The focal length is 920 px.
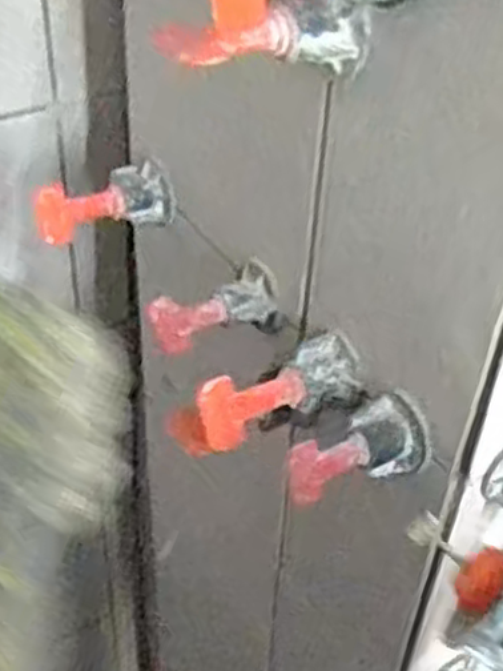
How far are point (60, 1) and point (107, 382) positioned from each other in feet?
0.90

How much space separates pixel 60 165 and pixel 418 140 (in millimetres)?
282

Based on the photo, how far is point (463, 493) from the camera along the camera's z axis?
0.31 m

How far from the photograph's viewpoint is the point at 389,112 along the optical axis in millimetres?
286

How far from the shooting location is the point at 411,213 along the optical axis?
0.957ft

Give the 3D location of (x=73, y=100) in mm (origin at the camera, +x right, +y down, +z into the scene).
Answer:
(-90, -118, 499)

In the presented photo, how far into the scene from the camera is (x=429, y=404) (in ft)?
1.01

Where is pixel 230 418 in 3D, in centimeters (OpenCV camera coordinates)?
(-0.7, 3.0, 32.8)

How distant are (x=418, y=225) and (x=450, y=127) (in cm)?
3.5

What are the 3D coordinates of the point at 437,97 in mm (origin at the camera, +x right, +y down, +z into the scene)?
(52, -65, 266)

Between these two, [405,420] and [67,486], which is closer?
[67,486]

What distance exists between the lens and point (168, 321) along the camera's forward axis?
367 millimetres

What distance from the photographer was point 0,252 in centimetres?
51.5

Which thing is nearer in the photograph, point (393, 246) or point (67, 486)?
point (67, 486)

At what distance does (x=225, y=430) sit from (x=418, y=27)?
0.480 feet

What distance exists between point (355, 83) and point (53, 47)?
23.5cm

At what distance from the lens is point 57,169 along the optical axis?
514mm

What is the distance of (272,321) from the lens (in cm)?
37.6

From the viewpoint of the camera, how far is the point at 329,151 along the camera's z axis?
0.32 m
